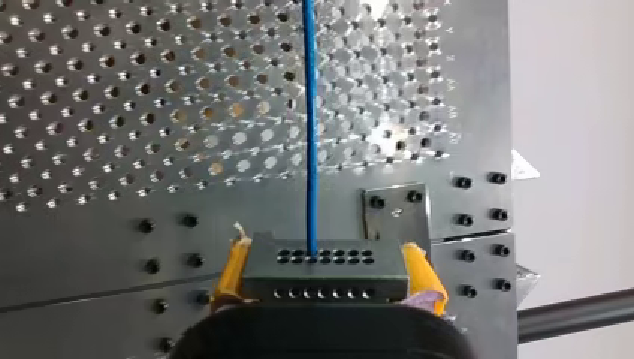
Farther one, pixel (x=556, y=262) or pixel (x=214, y=141)? Pixel (x=556, y=262)
Farther one, pixel (x=51, y=147) or pixel (x=567, y=21)? Pixel (x=567, y=21)
Compute the norm of the vector from pixel (x=51, y=147) to pixel (x=422, y=208). No need to be exact. Don't use digits. Twenty-seven centimetres
If I'm looking through this camera, how far away is pixel (x=419, y=136)? No need to be exact. Don't use digits. Thirty-five centimetres
Looking at this photo, what's the depth of pixel (x=326, y=229)? No need to be exact. Don't use digits. Thirty-five centimetres
What is the depth value of pixel (x=422, y=208)? No need to be exact. Don't use digits. Thirty-five centimetres
